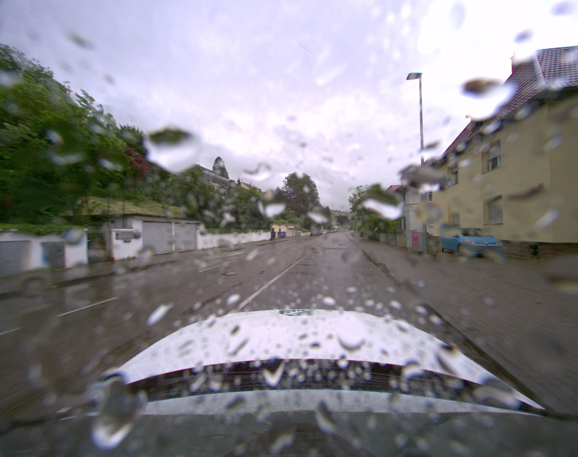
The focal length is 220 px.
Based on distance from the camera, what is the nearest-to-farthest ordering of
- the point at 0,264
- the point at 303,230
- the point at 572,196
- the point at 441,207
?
the point at 0,264, the point at 572,196, the point at 441,207, the point at 303,230

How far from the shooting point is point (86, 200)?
12.3 m

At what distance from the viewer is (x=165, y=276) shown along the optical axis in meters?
14.8

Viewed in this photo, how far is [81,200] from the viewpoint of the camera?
12.1 metres

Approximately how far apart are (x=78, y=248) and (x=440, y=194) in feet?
76.9

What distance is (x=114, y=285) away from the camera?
11.1 meters

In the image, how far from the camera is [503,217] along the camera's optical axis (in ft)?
37.1

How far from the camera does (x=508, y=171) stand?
10.9 metres

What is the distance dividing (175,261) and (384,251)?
12615mm

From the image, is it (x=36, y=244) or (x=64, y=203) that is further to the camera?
(x=64, y=203)

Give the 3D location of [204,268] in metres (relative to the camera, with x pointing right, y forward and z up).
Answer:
(-7.63, 18.61, -3.52)

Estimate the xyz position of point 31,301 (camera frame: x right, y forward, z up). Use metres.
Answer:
(-9.75, 8.07, -2.73)

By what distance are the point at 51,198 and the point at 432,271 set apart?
49.9 feet

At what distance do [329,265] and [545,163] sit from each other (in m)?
9.97

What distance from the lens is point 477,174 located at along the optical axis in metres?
13.3

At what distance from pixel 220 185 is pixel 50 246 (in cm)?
5797

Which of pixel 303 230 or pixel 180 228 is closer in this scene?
pixel 180 228

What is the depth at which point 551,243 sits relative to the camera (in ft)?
29.6

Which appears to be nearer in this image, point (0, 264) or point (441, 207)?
point (0, 264)

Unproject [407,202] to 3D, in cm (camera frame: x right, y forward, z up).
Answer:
(1385, 2615, 295)

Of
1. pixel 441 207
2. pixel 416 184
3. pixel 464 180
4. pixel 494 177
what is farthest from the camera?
pixel 416 184

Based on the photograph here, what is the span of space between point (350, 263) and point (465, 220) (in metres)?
10.5

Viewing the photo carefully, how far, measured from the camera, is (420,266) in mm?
8391
